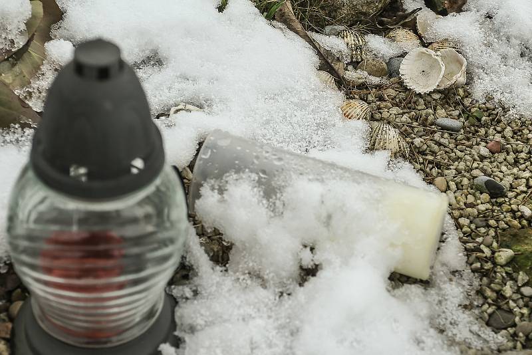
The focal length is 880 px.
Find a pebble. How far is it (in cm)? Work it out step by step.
Location: (489, 187)
Opposite edges: (474, 179), (505, 194)
Apparent size = sqrt((505 - 474)**2 + (194 - 179)**2) = 34 px
Physical size ~ 2.6 cm
Depth = focal length * physical size / apparent size = 880 * 2.6 / 34 = 67.3 cm
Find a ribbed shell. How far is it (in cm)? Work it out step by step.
Location: (421, 70)
Opposite edges: (417, 92), (426, 48)
Apparent size = sqrt((426 - 417)**2 + (92 - 48)**2) = 45 px
Physical size ~ 3.8 cm
Depth = focal length * physical size / apparent size = 880 * 3.8 / 45 = 74.3 cm
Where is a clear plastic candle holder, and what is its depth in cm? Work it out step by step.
Location: (96, 256)
Opposite edges: (14, 266), (182, 247)
Apparent size = sqrt((182 - 14)**2 + (266 - 247)**2) = 169 px
Physical size ~ 9.2 cm
Depth = focal length * physical size / apparent size = 880 * 9.2 / 169 = 47.9 cm
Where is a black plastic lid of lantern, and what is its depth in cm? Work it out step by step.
Location: (96, 128)
Opposite edges: (96, 39), (98, 197)
Apparent size = sqrt((98 - 96)**2 + (197 - 39)**2) = 158 px
Physical size ~ 7.7 cm
Depth = focal length * physical size / apparent size = 880 * 7.7 / 158 = 42.9 cm
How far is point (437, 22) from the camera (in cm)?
79.3
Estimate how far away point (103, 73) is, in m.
0.420
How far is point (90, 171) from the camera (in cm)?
42.9
